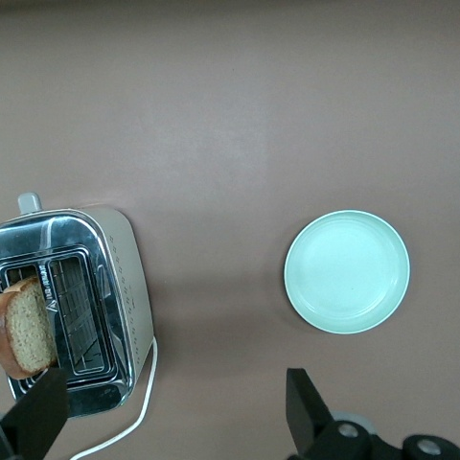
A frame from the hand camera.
If the toaster were shoved to the left across the picture, would it head toward the middle or the edge?
a: the middle
b: the edge
-> b
Is nudging the toaster to the right in the camera frame the way to close the gap between it and the gripper?
a: no
b: yes
-> b
